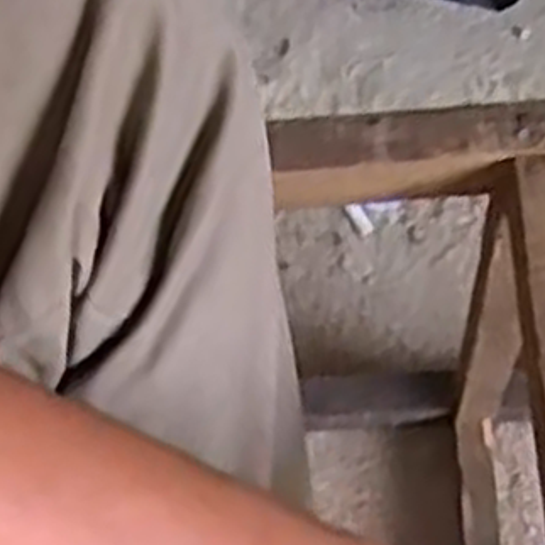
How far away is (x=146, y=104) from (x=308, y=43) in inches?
21.06

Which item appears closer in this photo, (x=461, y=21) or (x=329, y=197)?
(x=329, y=197)

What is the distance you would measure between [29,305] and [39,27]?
69 mm

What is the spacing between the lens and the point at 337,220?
0.815m

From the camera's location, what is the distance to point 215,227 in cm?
36.1

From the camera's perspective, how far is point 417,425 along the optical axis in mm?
765

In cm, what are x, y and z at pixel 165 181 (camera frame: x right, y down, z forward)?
(-2.9, -2.4, 34.6)

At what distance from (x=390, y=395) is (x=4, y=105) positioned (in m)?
0.474

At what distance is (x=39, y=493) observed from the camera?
0.907ft

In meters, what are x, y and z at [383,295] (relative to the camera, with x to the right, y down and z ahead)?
(0.070, 0.014, 0.811)

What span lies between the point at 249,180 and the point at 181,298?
0.041 meters

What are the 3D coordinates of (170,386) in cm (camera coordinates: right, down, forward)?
(-2.9, 3.3, 37.1)

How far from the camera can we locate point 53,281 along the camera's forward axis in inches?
12.69

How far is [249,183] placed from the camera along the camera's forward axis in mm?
375

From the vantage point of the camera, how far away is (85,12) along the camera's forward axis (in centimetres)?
30.2

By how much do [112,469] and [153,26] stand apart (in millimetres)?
108

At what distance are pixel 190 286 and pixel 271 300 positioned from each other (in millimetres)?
54

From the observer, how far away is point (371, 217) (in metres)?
0.820

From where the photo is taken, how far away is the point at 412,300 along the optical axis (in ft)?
2.656
